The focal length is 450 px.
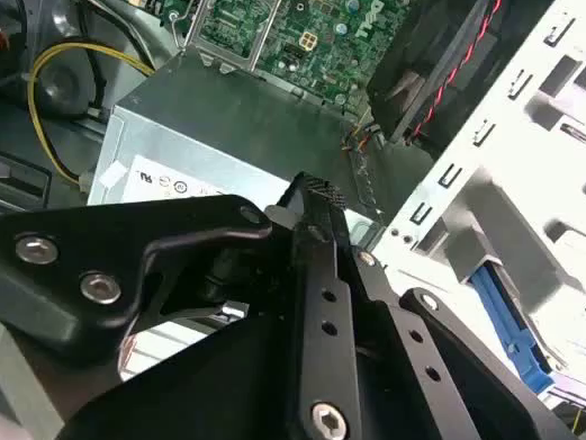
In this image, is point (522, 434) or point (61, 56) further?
point (61, 56)

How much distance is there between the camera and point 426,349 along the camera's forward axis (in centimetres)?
9.4

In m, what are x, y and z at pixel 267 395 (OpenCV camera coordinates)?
(-0.004, 0.030, 0.075)

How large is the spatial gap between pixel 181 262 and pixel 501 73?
5.73 inches

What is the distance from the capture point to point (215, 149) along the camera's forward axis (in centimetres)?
21.1

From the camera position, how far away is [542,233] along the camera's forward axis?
0.401 meters

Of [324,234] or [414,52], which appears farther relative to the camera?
[414,52]

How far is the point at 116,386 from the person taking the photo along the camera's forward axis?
66mm

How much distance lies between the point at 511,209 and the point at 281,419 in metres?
0.326

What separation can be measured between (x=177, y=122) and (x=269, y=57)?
0.136 meters

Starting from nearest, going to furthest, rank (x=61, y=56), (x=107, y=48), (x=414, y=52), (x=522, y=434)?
(x=522, y=434) < (x=414, y=52) < (x=107, y=48) < (x=61, y=56)

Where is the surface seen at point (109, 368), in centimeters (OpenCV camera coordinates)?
(-3.0, 2.5, 7.2)

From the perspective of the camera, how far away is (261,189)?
221mm

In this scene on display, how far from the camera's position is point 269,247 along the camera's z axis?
116mm

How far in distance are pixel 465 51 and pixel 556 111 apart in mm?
200

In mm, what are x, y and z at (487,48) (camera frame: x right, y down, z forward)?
(79, -69, 182)

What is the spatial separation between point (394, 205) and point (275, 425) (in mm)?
181

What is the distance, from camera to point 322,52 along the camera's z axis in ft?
1.057

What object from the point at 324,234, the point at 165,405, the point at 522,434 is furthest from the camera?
the point at 324,234

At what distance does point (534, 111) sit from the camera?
348 mm

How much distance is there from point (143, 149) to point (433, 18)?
15.7 cm

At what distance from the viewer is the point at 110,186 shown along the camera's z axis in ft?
0.726

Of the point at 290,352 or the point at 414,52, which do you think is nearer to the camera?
the point at 290,352
